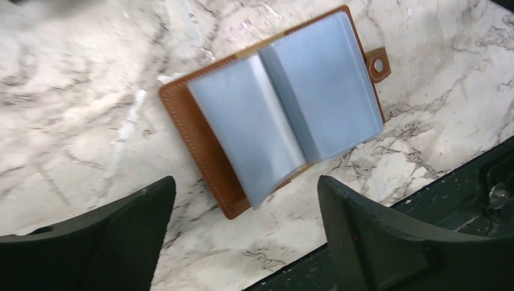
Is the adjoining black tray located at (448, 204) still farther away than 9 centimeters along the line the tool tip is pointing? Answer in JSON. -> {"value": false}
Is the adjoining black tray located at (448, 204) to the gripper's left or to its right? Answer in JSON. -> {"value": "right"}
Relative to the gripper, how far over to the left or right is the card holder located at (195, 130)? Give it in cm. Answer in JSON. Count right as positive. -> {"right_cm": -3.7}
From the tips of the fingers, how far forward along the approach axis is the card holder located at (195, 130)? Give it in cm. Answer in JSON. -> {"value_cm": 4.6}
